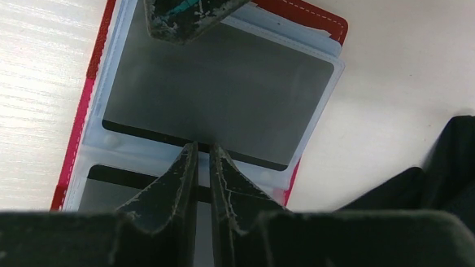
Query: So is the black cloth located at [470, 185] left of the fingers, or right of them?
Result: right
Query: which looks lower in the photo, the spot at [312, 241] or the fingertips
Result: the spot at [312, 241]
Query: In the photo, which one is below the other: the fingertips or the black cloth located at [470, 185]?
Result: the black cloth located at [470, 185]
